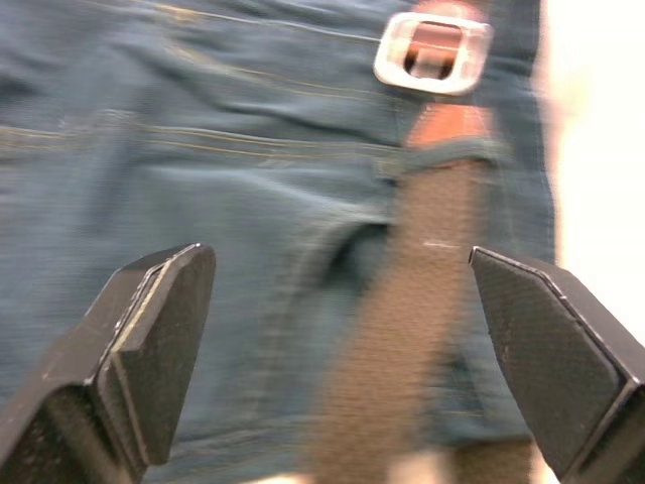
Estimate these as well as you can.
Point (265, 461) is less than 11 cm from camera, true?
no

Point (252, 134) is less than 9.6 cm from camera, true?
no

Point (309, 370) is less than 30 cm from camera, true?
yes

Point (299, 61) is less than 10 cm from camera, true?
no

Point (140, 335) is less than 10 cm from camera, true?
yes

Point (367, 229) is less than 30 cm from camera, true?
yes

